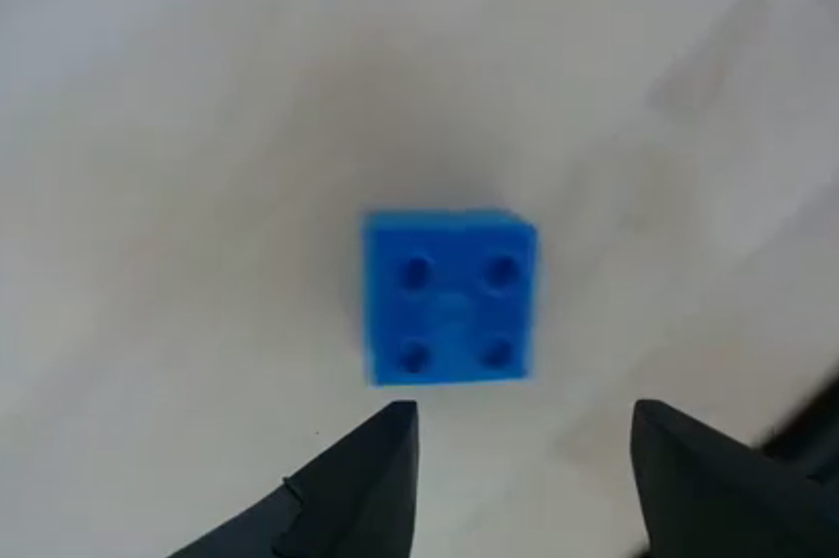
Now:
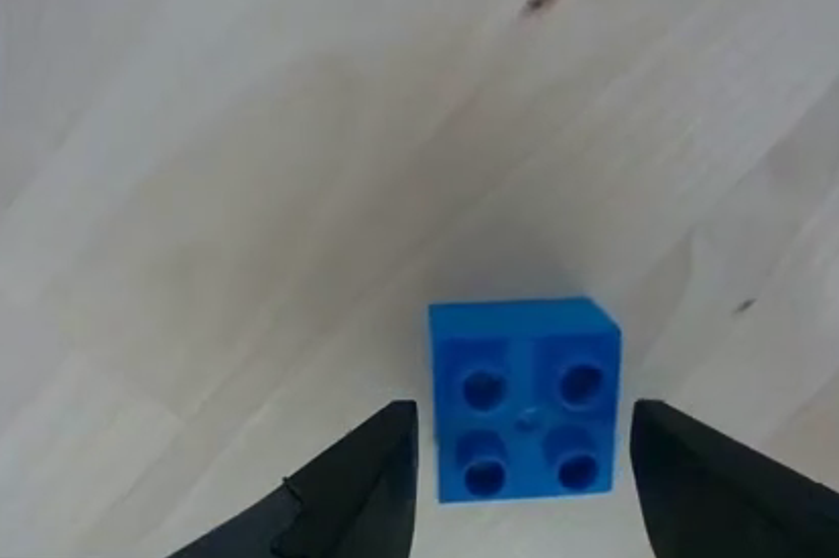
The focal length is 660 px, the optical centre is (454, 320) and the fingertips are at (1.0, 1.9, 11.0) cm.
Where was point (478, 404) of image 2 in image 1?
[408, 295]
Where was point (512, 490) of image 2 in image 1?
[441, 370]
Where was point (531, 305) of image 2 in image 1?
[456, 215]
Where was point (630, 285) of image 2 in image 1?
[539, 196]
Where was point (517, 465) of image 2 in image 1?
[443, 348]
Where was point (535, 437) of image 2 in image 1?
[460, 324]
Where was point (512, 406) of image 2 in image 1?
[440, 300]
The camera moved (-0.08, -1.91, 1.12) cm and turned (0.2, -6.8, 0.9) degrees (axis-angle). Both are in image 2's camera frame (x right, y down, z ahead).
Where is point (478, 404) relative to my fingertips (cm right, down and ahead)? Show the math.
Match in image 1: (408, 295)
Lens distortion: small
Corrected for the turn = (408, 295) rotated by (-0.2, 6.8, -0.9) degrees = (486, 297)
Shift in y = 297 - 404 = -107 px
Pixels from centre = 297 - 320 = -23 px
Depth = (focal length * move down - pixels from centre * move ahead) / shift = (660 * (-1.91) - (-23) * 1.12) / (-107) = (-1260.6 - (-25.76)) / (-107) = -1234.84 / (-107) = 11.5 cm
Right of the camera = (x - centre x) * depth / focal length = (478 - 454) * 11.5 / 660 = 0.4 cm
Down from the camera = (y - centre y) * depth / focal length = (404 - 320) * 11.5 / 660 = 1.5 cm
From the fingertips = (right, down, depth) - fingertips = (0.4, 1.5, 11.5) - (1.0, 1.9, 11.0) = (-0.6, -0.4, 0.5) cm
Is that point where the fingertips would close? maybe
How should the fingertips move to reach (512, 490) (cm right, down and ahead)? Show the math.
Match in image 1: (441, 370)
Lens distortion: small
Corrected for the turn = (441, 370) rotated by (-0.2, 6.8, -0.9) degrees = (520, 372)
Shift in y = 372 - 490 = -118 px
Pixels from centre = 372 - 320 = 52 px
Depth = (focal length * move down - pixels from centre * move ahead) / shift = (660 * (-1.91) - 52 * 1.12) / (-118) = (-1260.6 - 58.24) / (-118) = -1318.84 / (-118) = 11.2 cm
Right of the camera = (x - centre x) * depth / focal length = (512 - 454) * 11.2 / 660 = 1.0 cm
Down from the camera = (y - centre y) * depth / focal length = (490 - 320) * 11.2 / 660 = 2.9 cm
From the fingertips = (right, down, depth) - fingertips = (1.0, 2.9, 11.2) - (1.0, 1.9, 11.0) = (0.0, 1.0, 0.2) cm
Is that point where the fingertips would close? maybe
